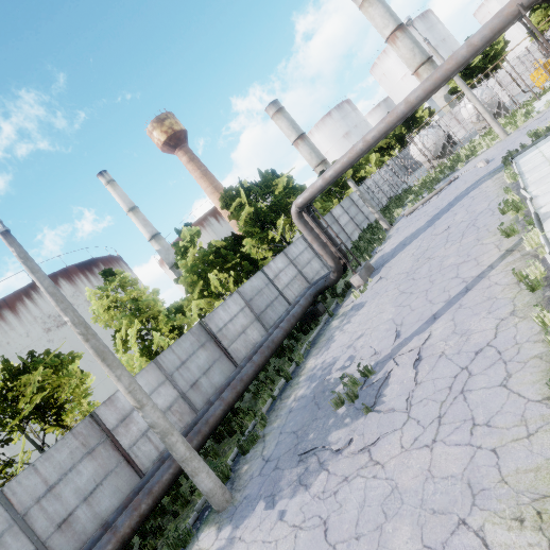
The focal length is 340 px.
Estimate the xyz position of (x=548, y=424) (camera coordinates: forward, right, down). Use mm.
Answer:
(4592, 3551, 1917)

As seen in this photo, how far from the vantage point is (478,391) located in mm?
5902

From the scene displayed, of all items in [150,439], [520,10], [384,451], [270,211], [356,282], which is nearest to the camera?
[384,451]

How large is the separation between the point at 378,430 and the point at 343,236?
23.5 meters

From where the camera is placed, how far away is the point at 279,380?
13.6m

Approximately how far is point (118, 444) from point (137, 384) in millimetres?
5011

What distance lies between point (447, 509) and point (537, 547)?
1100 millimetres

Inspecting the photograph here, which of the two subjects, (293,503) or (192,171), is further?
(192,171)

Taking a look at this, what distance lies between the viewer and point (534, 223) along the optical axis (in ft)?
30.3

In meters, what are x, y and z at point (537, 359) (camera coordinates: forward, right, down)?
(5.58, 4.19, 1.32)

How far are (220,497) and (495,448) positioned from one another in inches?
249

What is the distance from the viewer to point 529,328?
6.28 meters

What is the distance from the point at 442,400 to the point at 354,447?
1.91 meters

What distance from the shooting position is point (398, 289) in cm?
1280

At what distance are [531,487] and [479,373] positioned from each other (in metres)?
2.33

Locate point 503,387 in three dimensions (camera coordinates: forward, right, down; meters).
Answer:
(5.60, 3.65, 1.76)

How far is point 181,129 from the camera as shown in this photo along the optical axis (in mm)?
71790

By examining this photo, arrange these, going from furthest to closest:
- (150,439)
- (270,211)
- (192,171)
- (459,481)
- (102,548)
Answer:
(192,171) → (270,211) → (150,439) → (102,548) → (459,481)

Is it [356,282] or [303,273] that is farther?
[303,273]

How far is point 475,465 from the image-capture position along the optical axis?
15.9ft

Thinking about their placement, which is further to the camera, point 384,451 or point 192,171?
point 192,171

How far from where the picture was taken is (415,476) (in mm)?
5380

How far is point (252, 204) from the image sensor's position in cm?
2451
